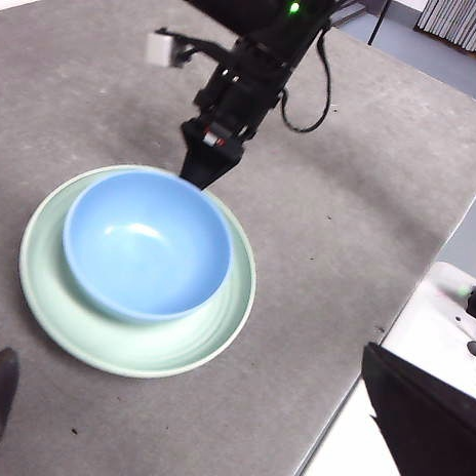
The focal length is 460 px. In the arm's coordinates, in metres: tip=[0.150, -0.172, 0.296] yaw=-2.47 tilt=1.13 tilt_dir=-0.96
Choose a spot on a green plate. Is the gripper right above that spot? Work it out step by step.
Green plate: at (119, 348)
Spot straight below the gripper: below the image
Gap right in the image ≈ -0.034 m
Gap up in the image ≈ 0.150 m
Image right, in the arm's axes = (cos(yaw), sin(yaw)) = (cos(-2.47), sin(-2.47)) = (-0.783, -0.622)
Image up, in the arm's axes = (-sin(yaw), cos(yaw)) = (0.622, -0.783)
Move = gap right × image right + gap up × image up = -0.034 × (-0.783, -0.622) + 0.150 × (0.622, -0.783) = (0.120, -0.096) m
New position = tip + move = (0.150, -0.172) + (0.120, -0.096) = (0.270, -0.268) m
Length of the move = √(0.120² + (-0.096)²) = 0.154 m
Lined up (within 0.02 m)? 0.154 ≥ 0.02, so no
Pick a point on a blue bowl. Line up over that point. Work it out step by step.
Blue bowl: at (147, 238)
Spot straight below the gripper: below the image
Gap right in the image ≈ -0.020 m
Gap up in the image ≈ 0.267 m
Image right, in the arm's axes = (cos(yaw), sin(yaw)) = (cos(-2.47), sin(-2.47)) = (-0.783, -0.622)
Image up, in the arm's axes = (-sin(yaw), cos(yaw)) = (0.622, -0.783)
Move = gap right × image right + gap up × image up = -0.020 × (-0.783, -0.622) + 0.267 × (0.622, -0.783) = (0.182, -0.197) m
New position = tip + move = (0.150, -0.172) + (0.182, -0.197) = (0.332, -0.369) m
Length of the move = √(0.182² + (-0.197)²) = 0.268 m
Lined up already (within 0.02 m)? 0.268 ≥ 0.02, so no
